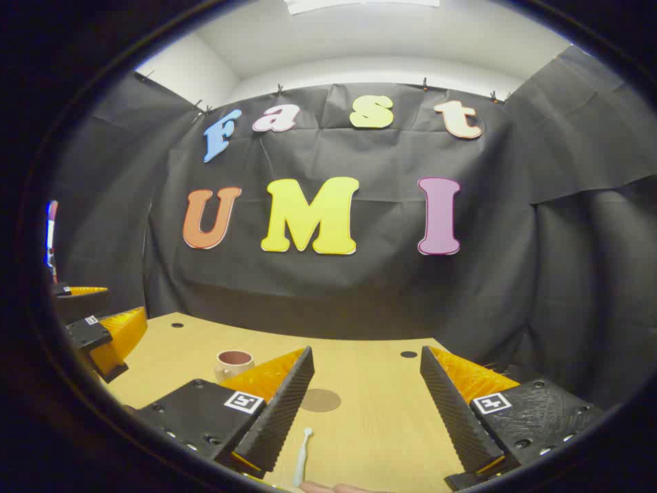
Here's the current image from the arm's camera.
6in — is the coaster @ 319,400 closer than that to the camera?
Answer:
No
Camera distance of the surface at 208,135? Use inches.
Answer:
43in or so.
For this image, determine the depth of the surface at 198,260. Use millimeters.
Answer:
About 917mm.
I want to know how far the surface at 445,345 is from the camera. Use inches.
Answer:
I'd say 25in.
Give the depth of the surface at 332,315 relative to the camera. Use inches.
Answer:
30in or so.
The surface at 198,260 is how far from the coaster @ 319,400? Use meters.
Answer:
About 0.86m, straight-line.
